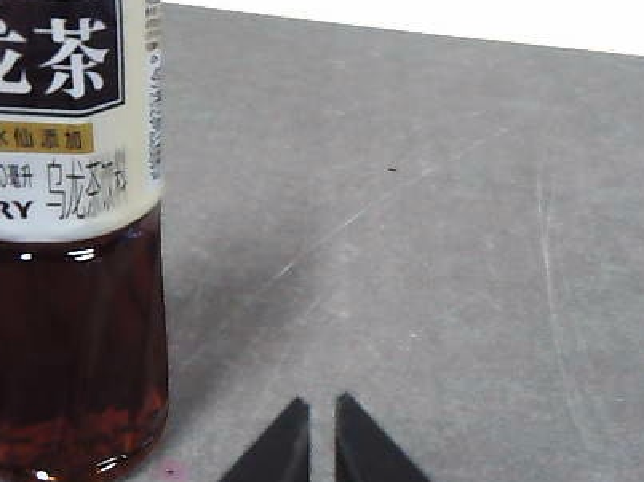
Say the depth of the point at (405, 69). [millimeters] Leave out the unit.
611
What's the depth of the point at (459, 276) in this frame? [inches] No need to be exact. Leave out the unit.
14
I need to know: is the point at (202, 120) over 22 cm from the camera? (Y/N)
Y
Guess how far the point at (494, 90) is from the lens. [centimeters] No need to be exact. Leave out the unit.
59
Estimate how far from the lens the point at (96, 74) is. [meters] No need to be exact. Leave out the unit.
0.16
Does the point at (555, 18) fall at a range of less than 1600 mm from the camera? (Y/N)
Y
